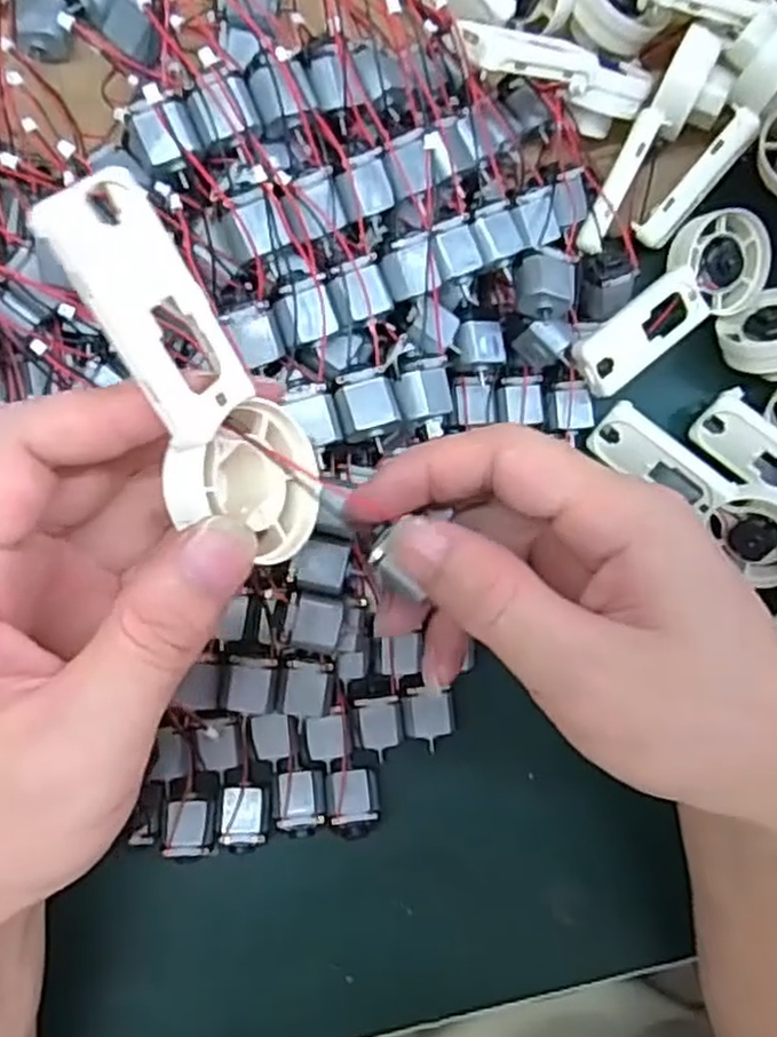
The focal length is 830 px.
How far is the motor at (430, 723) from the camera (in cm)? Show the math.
Opposite edges: (433, 690), (433, 751)
Real size ≈ 2.3 cm
Size in pixels = 751 − 690 = 61 px
Distance from the camera = focal length × real size ÷ size in pixels = 830 × 2.3 ÷ 61 = 31.3 cm
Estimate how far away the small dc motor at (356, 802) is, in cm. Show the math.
Opposite edges: (354, 768), (354, 837)
Real size ≈ 2.5 cm
Size in pixels = 837 − 768 = 69 px
Distance from the camera = focal length × real size ÷ size in pixels = 830 × 2.5 ÷ 69 = 30.1 cm
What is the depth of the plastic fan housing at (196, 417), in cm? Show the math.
Opposite edges: (87, 175), (282, 562)
Real size ≈ 10.0 cm
Size in pixels = √((282 − 87)² + (562 − 175)²) = 433 px
Distance from the camera = focal length × real size ÷ size in pixels = 830 × 10.0 ÷ 433 = 19.2 cm
